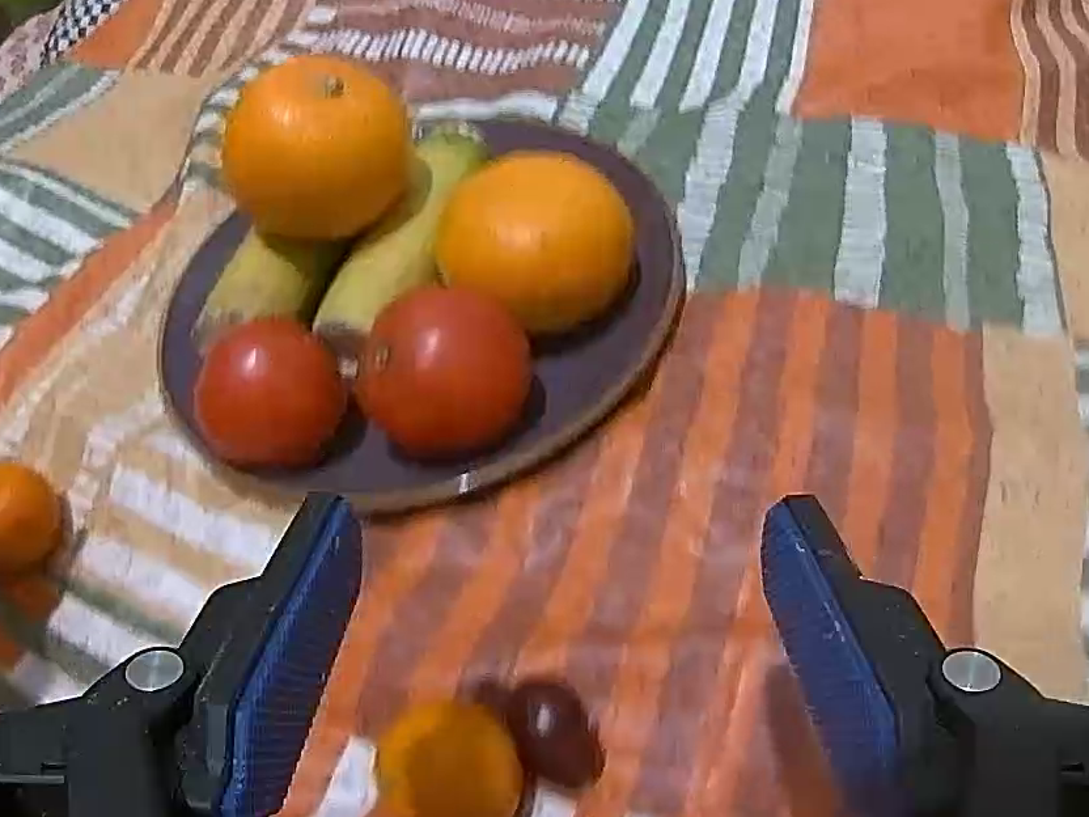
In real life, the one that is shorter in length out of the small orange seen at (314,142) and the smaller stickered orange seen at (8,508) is the smaller stickered orange.
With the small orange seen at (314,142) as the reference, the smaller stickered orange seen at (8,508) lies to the left in the picture.
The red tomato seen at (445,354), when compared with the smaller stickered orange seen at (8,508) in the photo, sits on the right.
